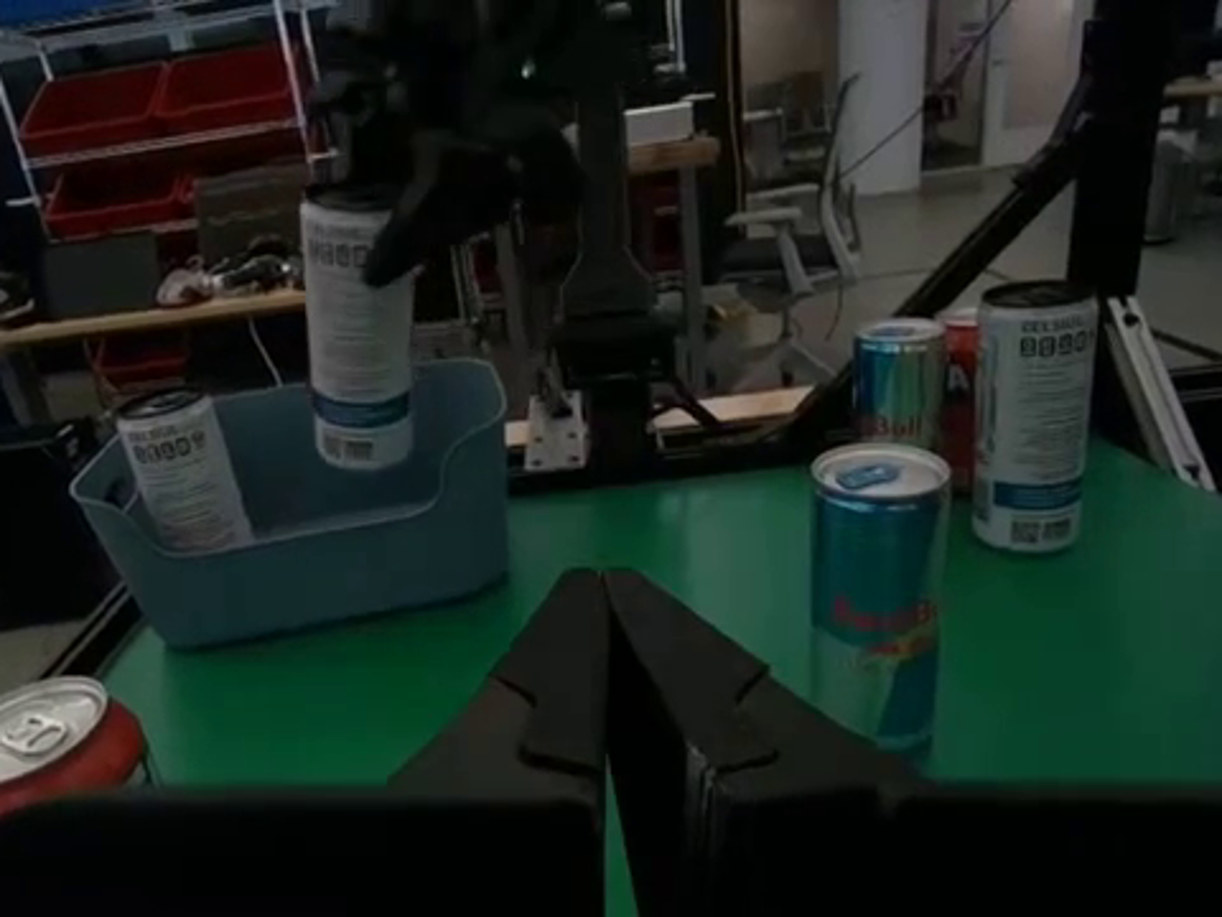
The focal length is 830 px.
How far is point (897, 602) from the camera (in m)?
0.328
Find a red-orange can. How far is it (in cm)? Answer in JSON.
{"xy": [54, 742], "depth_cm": 26.8}
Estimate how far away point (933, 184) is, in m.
5.510
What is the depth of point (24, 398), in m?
2.915
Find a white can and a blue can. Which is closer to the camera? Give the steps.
White can: at (1037, 317), depth ~ 44.3 cm
Blue can: at (879, 480), depth ~ 33.0 cm
Compare the depths: 33.0 < 44.3
Answer: blue can
